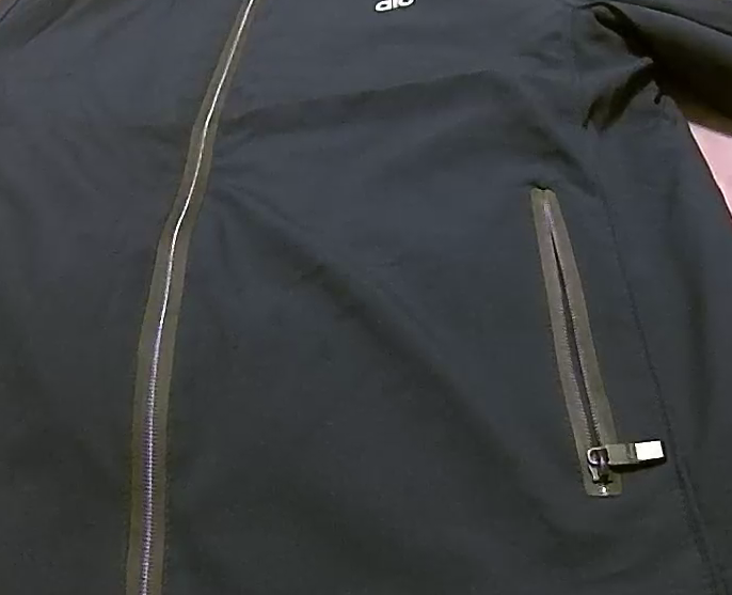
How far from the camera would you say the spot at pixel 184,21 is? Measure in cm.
57.9 cm.
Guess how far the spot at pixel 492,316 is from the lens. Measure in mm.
330 mm.
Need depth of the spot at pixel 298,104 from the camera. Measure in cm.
46.7 cm.
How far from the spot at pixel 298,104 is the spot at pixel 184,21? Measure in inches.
7.1 in.
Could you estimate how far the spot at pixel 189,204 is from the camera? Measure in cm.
40.3 cm.
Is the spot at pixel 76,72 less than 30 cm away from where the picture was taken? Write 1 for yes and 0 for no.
0
